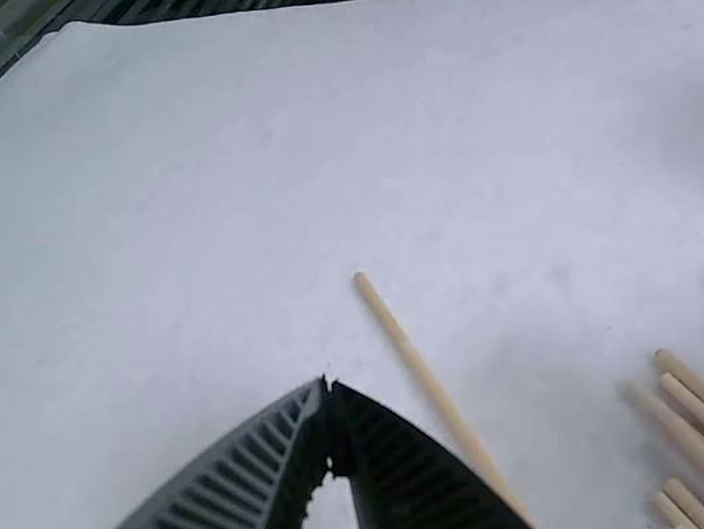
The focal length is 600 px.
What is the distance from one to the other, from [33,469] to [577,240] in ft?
0.73

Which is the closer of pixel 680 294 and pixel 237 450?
pixel 237 450

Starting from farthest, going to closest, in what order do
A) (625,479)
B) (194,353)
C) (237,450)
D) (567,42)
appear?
(567,42)
(194,353)
(625,479)
(237,450)

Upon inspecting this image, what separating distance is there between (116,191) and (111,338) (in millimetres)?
93

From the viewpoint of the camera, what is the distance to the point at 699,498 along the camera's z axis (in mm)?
173

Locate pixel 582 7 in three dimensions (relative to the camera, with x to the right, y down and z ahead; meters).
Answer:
(0.120, -0.134, 0.318)

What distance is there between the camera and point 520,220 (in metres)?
0.24

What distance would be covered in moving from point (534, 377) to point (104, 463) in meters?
0.16

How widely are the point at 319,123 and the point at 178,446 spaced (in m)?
0.17

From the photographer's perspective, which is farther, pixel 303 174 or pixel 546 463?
pixel 303 174

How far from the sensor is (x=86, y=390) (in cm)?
24.0

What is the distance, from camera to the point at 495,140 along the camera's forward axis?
0.886 ft

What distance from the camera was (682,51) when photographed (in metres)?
0.28

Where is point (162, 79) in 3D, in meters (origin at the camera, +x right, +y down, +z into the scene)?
(-0.116, -0.113, 0.370)

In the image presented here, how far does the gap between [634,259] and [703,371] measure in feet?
0.15

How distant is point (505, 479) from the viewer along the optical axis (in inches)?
7.36

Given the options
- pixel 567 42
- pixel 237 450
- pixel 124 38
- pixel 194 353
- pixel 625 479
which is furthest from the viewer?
pixel 124 38

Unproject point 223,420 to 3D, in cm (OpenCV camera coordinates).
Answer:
(-4.7, 5.7, 21.7)

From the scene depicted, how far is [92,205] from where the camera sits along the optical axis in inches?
12.14

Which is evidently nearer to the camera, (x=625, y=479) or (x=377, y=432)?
(x=377, y=432)

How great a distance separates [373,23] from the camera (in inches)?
13.84

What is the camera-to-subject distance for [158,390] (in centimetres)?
23.2

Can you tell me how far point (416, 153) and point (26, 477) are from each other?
207 millimetres
